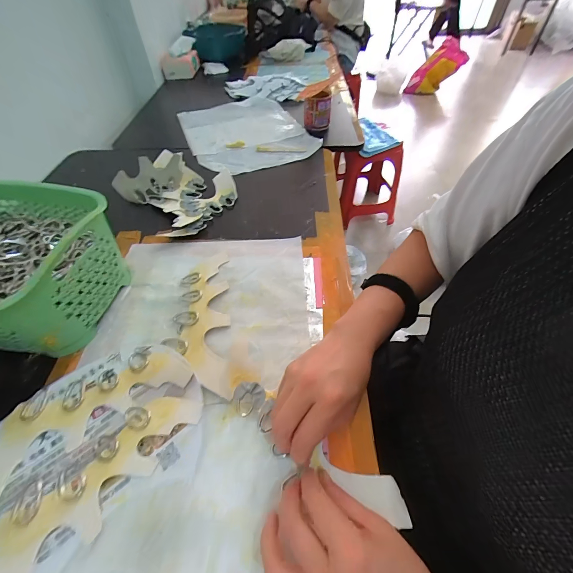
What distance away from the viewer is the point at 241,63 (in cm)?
120.9

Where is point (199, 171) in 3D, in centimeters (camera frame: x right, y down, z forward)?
(-17.8, -23.6, 60.7)

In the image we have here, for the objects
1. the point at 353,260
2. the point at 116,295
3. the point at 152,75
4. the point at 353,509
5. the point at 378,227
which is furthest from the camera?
the point at 378,227

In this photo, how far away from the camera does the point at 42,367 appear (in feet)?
1.135

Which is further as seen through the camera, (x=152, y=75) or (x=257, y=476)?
(x=152, y=75)

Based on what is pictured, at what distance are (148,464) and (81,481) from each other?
0.057 metres

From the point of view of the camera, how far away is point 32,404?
306mm

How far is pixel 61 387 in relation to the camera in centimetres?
32.2

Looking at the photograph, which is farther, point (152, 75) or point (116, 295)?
point (152, 75)

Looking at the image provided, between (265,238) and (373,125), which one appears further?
(373,125)

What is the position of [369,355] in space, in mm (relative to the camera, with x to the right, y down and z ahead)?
(82, 68, 293)

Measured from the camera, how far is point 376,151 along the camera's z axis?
4.543ft

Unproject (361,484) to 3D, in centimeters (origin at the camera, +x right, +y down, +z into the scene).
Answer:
(6.7, 17.8, 26.5)

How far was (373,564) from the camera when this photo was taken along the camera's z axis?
0.611 feet

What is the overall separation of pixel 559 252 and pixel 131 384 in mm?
383

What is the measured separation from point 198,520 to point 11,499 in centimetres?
16.7

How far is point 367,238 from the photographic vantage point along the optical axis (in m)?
1.656

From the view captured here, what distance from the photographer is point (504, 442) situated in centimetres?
21.3

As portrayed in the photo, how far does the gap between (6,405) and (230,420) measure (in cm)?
26.1

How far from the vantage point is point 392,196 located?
5.277 ft

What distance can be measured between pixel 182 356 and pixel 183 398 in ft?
0.158

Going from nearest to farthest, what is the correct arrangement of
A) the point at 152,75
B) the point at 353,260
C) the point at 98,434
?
the point at 98,434 → the point at 152,75 → the point at 353,260

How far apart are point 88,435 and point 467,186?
1.495 feet
